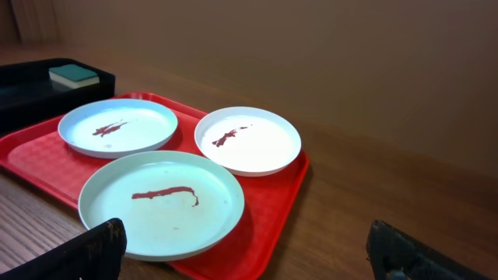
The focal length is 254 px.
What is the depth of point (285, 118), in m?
0.601
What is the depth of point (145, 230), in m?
0.270
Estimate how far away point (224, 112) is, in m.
0.500
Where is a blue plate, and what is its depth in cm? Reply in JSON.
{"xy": [161, 204], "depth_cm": 30.7}
